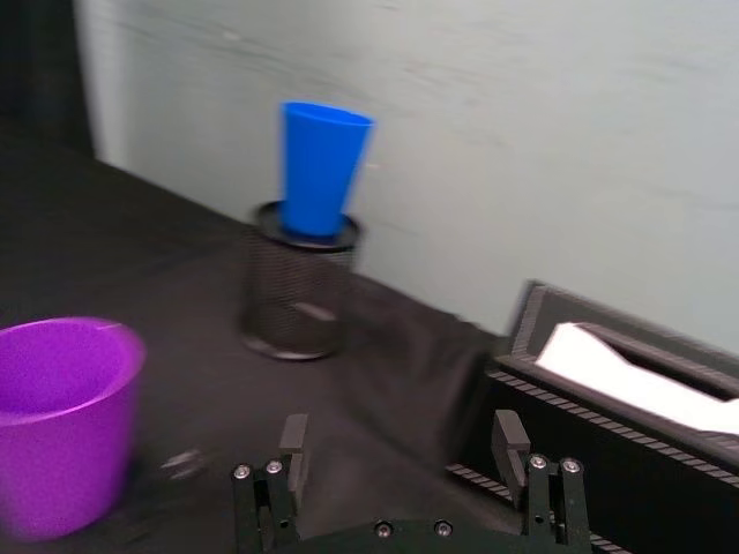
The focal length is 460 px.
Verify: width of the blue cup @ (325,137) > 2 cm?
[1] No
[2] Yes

[2]

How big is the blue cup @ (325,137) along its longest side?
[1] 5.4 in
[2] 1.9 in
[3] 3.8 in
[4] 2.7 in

[3]

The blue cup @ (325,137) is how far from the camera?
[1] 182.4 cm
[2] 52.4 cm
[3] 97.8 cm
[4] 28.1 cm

[4]

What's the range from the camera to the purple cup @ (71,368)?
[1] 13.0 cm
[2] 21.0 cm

[2]

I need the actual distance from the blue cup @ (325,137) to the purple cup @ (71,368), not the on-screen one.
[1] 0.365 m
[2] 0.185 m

[2]

